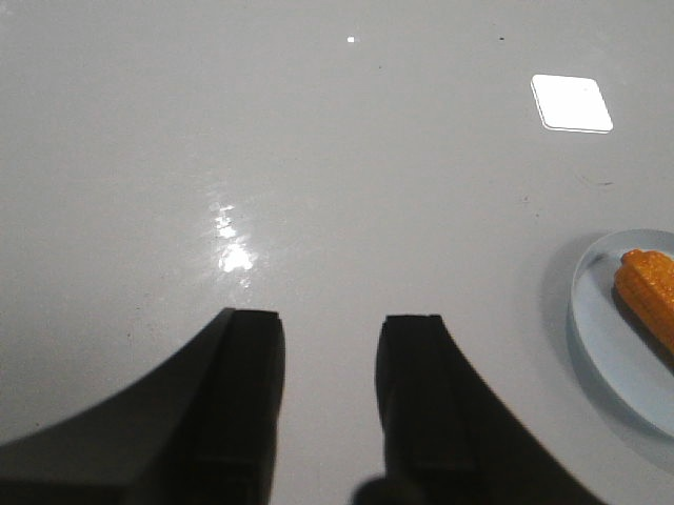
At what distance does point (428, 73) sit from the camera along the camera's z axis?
0.568 meters

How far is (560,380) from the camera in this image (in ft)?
1.294

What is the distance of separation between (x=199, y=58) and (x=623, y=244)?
0.449m

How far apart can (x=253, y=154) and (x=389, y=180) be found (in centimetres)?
12.8

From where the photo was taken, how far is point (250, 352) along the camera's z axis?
0.331 feet

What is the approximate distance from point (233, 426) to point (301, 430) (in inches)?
11.37

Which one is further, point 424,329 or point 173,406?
point 424,329

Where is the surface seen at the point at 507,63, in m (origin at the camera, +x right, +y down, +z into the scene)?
(0.193, -0.189, 0.592)

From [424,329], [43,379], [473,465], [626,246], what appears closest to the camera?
[473,465]

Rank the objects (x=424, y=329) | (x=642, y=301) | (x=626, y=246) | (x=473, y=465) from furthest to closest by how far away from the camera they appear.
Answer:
(x=626, y=246) > (x=642, y=301) > (x=424, y=329) > (x=473, y=465)

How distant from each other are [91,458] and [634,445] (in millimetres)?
413

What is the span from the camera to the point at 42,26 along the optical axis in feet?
1.758

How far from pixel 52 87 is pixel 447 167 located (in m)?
0.382

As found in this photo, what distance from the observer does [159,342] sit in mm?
373

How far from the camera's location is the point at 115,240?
1.354 ft

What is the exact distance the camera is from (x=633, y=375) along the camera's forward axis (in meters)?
0.403

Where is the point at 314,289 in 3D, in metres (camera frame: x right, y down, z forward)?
(-0.019, 0.048, 0.410)

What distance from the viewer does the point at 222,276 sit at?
1.334 feet

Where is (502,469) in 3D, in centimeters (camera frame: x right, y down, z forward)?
(2.3, 3.4, 7.3)

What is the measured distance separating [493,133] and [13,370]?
0.461 m

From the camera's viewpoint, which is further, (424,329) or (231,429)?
(424,329)

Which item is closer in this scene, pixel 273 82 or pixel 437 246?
pixel 437 246

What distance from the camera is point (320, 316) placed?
39.8cm
